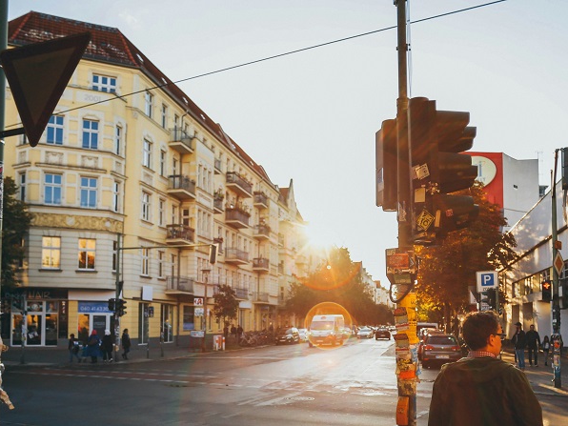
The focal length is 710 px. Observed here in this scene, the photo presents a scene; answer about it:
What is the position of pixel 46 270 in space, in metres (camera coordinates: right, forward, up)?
(-12.91, 39.88, -3.12)

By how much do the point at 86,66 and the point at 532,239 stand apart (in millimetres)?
27826

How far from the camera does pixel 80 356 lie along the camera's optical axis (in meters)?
34.8

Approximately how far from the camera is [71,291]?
40.8 metres

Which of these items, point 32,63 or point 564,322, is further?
point 564,322

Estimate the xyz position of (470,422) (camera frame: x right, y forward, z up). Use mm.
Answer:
(1087, 4092, -1224)

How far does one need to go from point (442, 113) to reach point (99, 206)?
3602cm

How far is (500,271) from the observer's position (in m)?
46.5

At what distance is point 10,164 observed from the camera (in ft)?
134

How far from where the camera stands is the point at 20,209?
3667cm

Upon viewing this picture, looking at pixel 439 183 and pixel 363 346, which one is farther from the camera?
pixel 363 346

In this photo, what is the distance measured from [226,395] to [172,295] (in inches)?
1347

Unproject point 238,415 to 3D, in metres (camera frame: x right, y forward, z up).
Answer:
(-0.83, 13.24, -3.73)

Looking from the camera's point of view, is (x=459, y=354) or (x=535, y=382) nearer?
(x=535, y=382)

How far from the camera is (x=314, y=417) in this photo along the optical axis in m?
12.7

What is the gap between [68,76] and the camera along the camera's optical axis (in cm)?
489

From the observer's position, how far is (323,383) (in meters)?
19.8

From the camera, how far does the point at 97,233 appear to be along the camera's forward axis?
41.3 meters

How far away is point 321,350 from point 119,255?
49.6 ft

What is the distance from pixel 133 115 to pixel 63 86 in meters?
40.4

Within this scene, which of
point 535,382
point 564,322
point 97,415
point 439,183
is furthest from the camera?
point 564,322

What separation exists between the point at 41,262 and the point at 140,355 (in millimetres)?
7428

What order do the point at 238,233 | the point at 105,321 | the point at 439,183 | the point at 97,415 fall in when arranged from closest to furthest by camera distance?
1. the point at 439,183
2. the point at 97,415
3. the point at 105,321
4. the point at 238,233
